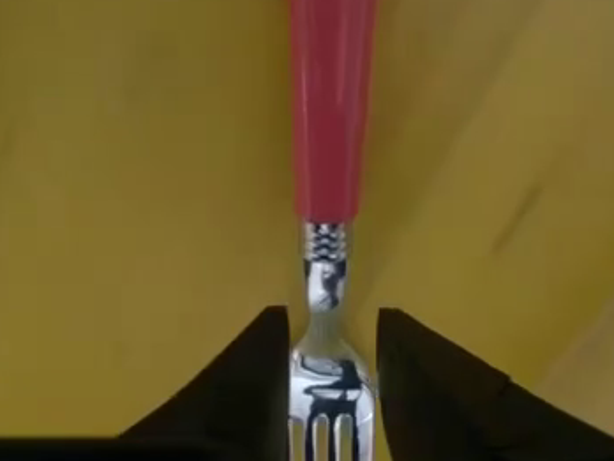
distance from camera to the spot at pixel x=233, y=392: 6.9 centimetres
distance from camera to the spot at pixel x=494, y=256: 13.0 centimetres
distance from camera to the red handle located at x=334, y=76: 10.2 centimetres
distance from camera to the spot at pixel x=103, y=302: 12.8 centimetres
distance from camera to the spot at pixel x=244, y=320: 13.2 centimetres
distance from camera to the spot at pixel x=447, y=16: 11.1 centimetres
